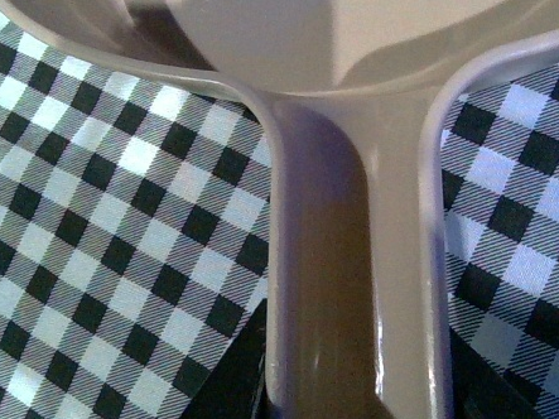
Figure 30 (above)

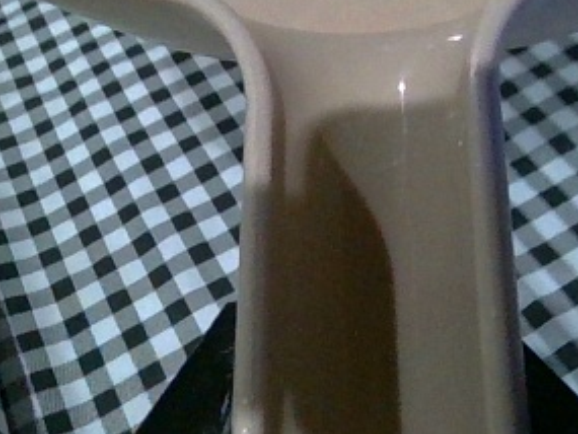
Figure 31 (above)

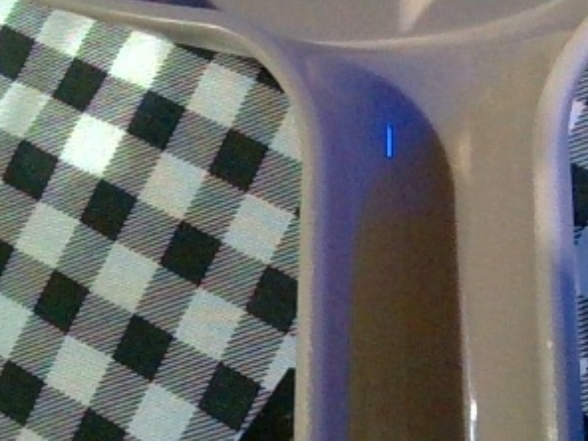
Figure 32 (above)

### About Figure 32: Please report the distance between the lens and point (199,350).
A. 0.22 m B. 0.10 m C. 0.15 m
C

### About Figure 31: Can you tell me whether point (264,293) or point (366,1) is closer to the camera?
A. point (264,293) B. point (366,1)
A

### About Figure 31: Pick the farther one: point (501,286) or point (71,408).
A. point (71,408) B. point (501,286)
A

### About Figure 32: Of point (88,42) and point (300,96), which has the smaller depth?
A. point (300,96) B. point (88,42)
A

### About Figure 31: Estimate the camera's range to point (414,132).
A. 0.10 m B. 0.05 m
A

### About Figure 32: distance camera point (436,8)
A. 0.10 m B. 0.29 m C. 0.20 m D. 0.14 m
D

